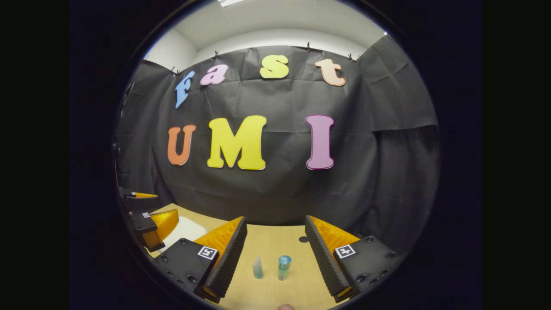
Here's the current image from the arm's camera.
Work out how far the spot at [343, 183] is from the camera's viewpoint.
The camera is 74 centimetres from the spot at [343, 183].

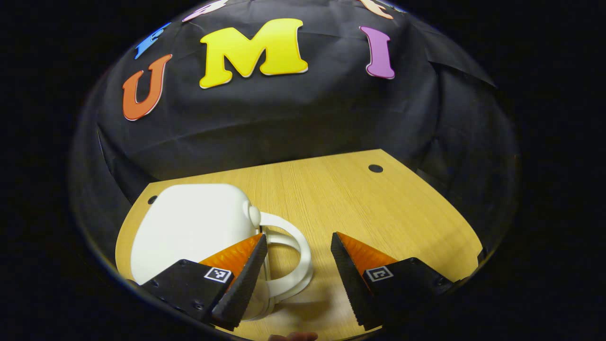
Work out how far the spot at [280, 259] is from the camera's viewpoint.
The camera is 23 centimetres from the spot at [280, 259].

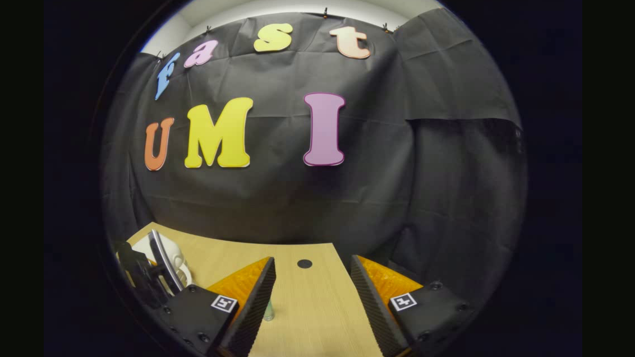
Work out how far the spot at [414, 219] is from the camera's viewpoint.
The camera is 78 centimetres from the spot at [414, 219].

